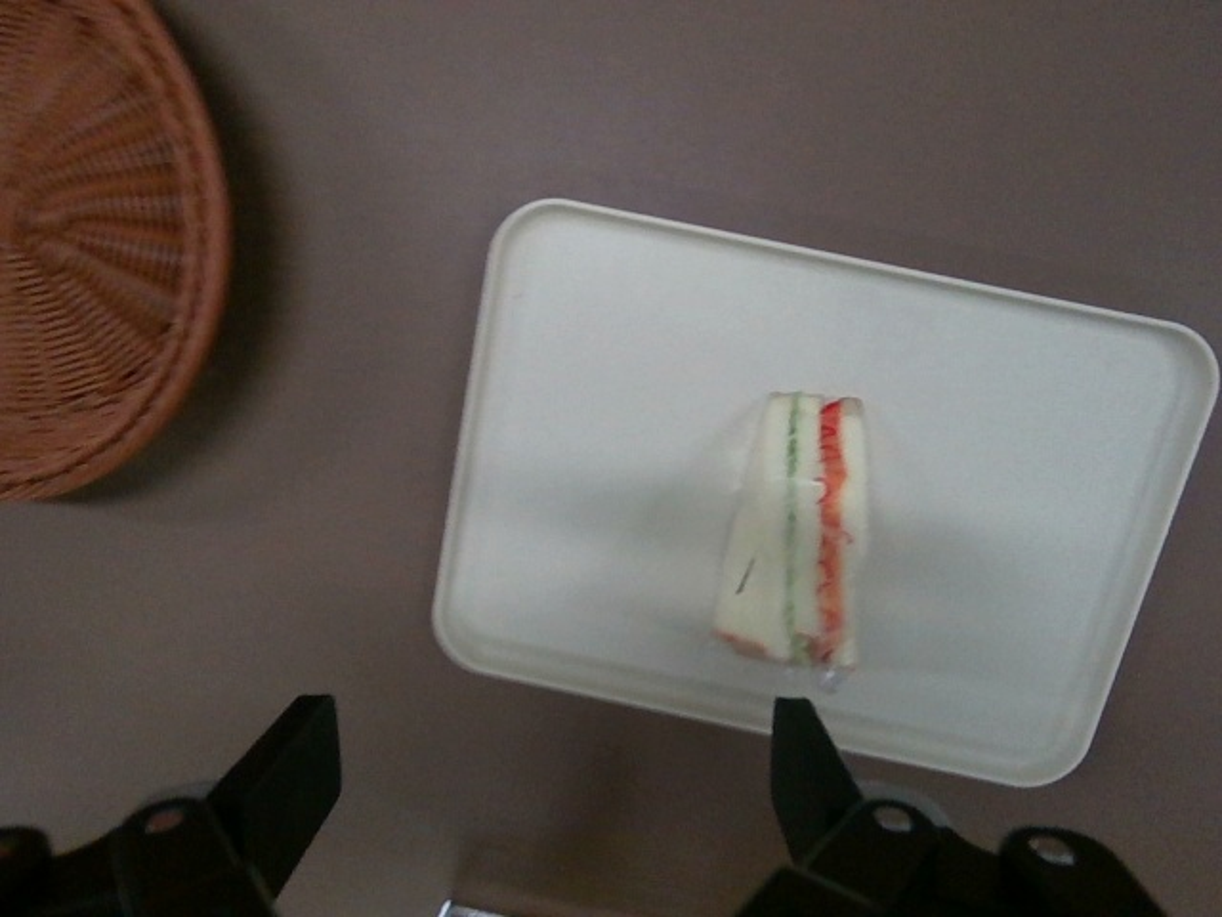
Query: Which is the shorter object by length in real life, the sandwich or the tray at [611, 383]?
Result: the sandwich
Query: Left or right: in which direction does the sandwich need to move to be horizontally centred, with the camera kept still?
Result: left
Query: In the picture, would the sandwich be moved right or left to get to the tray at [611, 383]?
Result: left
